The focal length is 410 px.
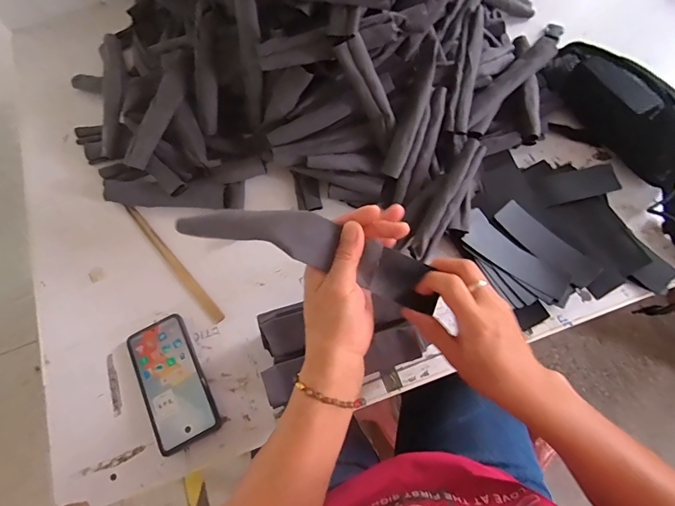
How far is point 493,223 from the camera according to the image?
60.0 centimetres

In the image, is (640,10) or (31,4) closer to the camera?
(31,4)

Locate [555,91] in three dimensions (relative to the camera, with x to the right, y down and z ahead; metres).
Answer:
(0.355, -0.263, 0.678)

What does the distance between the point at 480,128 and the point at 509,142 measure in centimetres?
4.9

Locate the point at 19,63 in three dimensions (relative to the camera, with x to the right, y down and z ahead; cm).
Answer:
(-62.2, -37.0, 78.2)

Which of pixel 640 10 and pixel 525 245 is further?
pixel 640 10

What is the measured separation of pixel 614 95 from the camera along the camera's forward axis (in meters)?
0.64

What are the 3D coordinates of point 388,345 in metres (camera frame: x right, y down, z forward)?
(0.061, 0.112, 0.493)

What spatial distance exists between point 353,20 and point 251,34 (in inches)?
5.40

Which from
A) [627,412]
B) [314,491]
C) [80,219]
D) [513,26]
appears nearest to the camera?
[314,491]

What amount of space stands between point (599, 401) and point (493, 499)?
1.11m

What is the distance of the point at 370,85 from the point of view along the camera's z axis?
1.735 feet

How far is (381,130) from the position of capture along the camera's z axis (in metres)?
0.59

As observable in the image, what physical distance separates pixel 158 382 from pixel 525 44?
2.443 ft

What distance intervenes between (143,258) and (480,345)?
49.3cm

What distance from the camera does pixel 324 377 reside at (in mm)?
343

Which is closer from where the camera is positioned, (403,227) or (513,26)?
(403,227)

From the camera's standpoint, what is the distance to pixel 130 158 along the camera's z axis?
0.60 m

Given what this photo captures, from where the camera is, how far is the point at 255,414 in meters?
0.52

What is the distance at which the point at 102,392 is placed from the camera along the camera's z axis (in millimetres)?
530

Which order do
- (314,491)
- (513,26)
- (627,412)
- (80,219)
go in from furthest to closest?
(627,412) → (513,26) → (80,219) → (314,491)

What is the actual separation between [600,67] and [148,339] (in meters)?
0.78

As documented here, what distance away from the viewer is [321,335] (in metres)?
0.35
